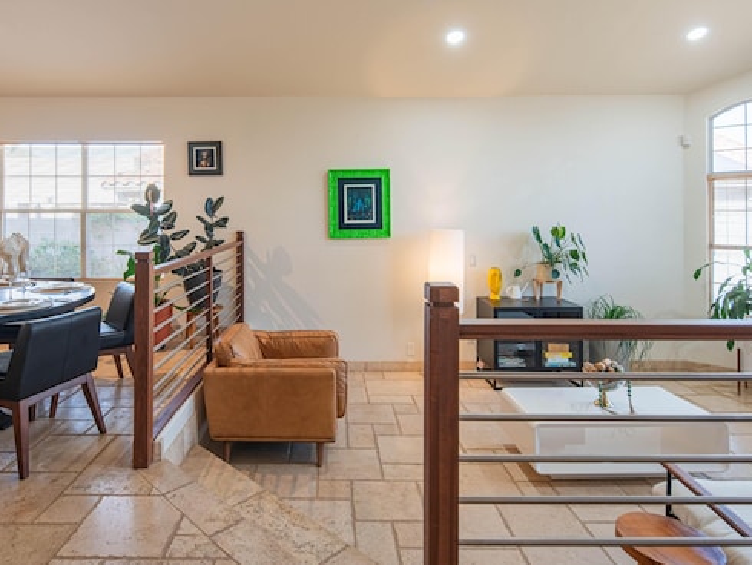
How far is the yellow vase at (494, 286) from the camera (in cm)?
483.6
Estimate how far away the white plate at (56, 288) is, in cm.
319.6
